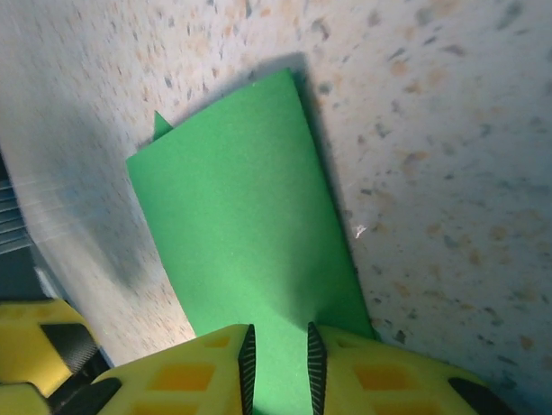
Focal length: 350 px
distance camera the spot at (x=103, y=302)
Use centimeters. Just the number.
29.7
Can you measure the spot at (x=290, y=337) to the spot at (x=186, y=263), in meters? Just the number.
0.055
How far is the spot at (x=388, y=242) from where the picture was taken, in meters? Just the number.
0.069
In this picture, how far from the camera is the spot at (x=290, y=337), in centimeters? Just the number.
9.9
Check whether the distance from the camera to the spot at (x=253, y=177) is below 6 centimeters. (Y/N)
N
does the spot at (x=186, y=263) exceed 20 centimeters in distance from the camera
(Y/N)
N
